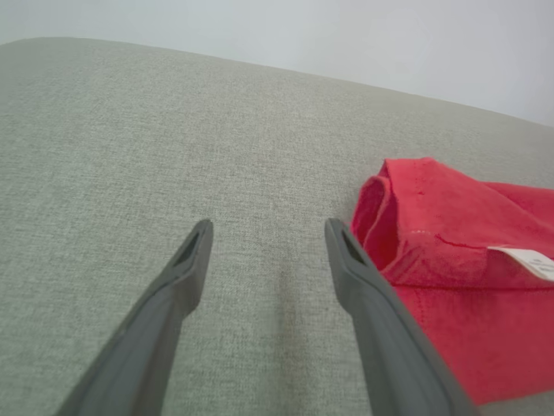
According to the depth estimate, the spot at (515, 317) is 140 mm from the camera.
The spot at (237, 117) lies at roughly 225 mm from the camera.
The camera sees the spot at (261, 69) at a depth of 333 mm.
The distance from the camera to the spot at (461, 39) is 508 mm.
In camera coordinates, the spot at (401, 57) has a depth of 526 mm.
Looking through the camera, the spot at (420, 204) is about 136 mm away.
